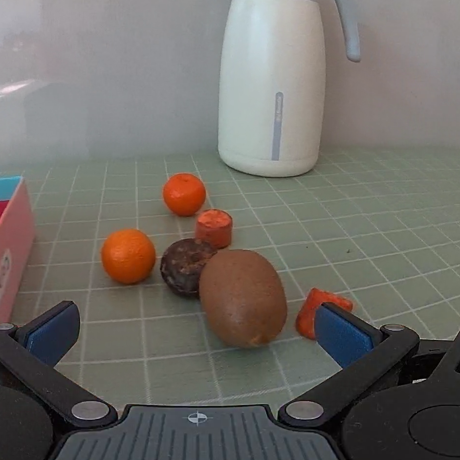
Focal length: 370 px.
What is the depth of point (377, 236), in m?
0.310
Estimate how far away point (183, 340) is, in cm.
21.1
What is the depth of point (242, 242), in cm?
30.6
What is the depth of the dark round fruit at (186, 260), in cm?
25.8
